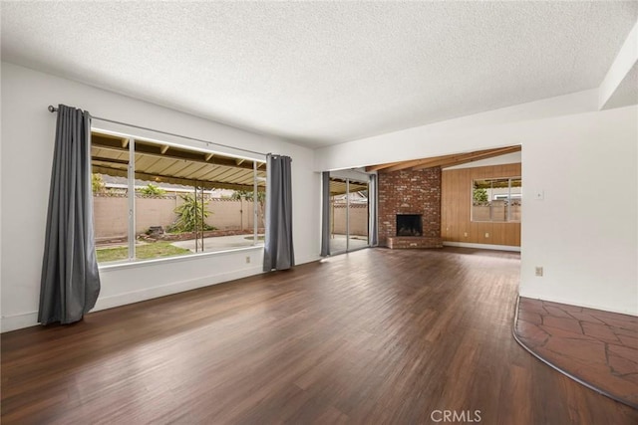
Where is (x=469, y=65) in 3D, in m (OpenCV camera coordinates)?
(1.41, -1.38, 2.41)

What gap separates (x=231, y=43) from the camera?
6.84ft

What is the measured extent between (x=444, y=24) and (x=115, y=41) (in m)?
2.55

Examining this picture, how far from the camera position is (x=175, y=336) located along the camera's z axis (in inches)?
91.7

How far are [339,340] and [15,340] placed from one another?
2833mm

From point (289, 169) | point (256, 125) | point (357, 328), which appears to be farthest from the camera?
point (289, 169)

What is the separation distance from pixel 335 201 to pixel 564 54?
18.8 ft

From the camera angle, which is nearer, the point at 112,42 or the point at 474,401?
the point at 474,401

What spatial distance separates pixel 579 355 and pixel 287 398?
2247mm

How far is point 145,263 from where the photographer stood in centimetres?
326

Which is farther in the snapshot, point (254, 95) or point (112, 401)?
point (254, 95)

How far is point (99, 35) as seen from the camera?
199 centimetres

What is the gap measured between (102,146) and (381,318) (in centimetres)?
384

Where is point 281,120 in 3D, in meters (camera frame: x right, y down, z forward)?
(-0.57, -1.40, 3.91)

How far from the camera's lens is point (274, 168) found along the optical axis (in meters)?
4.78

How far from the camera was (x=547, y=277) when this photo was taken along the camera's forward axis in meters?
3.20

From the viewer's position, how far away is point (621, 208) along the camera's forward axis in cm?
279

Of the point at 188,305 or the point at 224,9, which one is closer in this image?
the point at 224,9

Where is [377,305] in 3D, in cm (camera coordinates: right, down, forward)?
(71, 112, 311)

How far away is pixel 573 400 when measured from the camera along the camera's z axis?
152cm

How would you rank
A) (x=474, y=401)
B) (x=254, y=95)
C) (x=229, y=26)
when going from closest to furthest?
(x=474, y=401), (x=229, y=26), (x=254, y=95)

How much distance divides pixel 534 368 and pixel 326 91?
122 inches

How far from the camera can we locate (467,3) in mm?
1688
